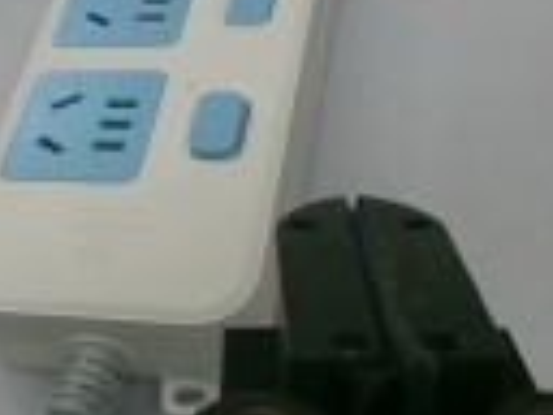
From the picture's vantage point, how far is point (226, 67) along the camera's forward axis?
22.4 centimetres

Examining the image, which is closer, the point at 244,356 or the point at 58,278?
the point at 244,356

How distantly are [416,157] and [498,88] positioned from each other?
0.102 feet

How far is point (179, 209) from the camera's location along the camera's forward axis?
0.20m

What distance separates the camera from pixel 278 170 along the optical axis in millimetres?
203

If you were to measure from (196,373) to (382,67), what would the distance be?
105mm

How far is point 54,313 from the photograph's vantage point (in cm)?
19.0

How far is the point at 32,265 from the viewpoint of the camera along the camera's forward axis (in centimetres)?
19.7

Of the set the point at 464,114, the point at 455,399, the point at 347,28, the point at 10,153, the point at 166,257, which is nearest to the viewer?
the point at 455,399

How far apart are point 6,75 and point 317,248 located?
192 millimetres

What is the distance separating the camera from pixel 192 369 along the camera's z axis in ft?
0.65

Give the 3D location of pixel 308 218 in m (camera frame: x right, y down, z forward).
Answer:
(0.004, 0.001, 0.125)

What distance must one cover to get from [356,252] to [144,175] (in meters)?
0.11

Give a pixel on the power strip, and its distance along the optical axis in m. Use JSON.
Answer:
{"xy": [162, 101], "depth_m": 0.219}

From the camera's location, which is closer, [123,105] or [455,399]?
[455,399]

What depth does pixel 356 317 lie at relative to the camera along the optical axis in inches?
3.51

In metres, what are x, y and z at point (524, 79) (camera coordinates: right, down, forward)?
(0.065, -0.034, 0.246)

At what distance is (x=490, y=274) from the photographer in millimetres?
213
